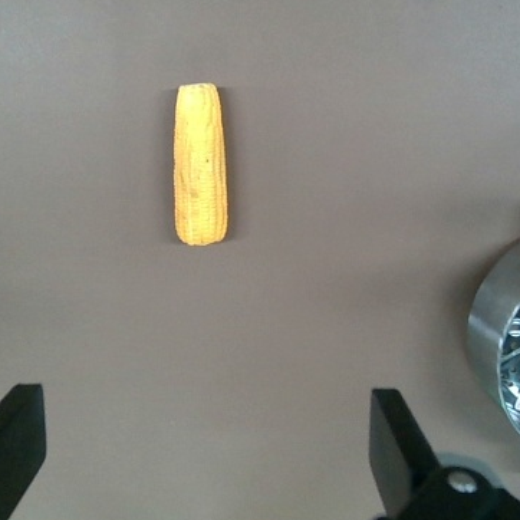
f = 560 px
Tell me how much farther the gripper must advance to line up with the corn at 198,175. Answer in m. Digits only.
0.365
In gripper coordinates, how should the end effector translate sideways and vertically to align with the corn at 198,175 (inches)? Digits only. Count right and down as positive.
-1.3, -1.6
